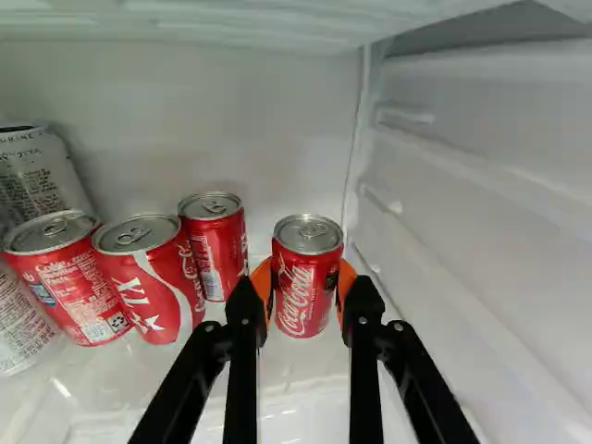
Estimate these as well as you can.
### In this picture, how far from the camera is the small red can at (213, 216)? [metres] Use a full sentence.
The distance from the camera to the small red can at (213, 216) is 0.185 metres.

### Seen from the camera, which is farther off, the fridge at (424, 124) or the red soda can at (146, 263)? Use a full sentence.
Ranking the fridge at (424, 124) and the red soda can at (146, 263) by depth, the farther comes out as the fridge.

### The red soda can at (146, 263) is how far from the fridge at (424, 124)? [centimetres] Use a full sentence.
Between the fridge at (424, 124) and the red soda can at (146, 263), the distance is 23.9 centimetres.

